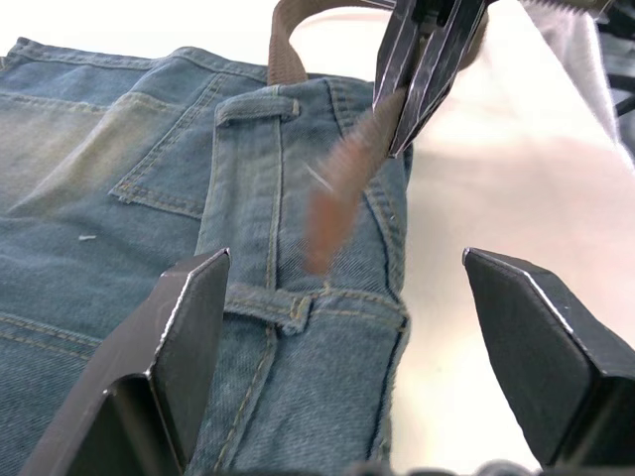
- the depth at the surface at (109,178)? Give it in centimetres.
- roughly 22.1 centimetres
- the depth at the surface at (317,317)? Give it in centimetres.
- roughly 13.8 centimetres
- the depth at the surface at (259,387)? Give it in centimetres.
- roughly 12.8 centimetres
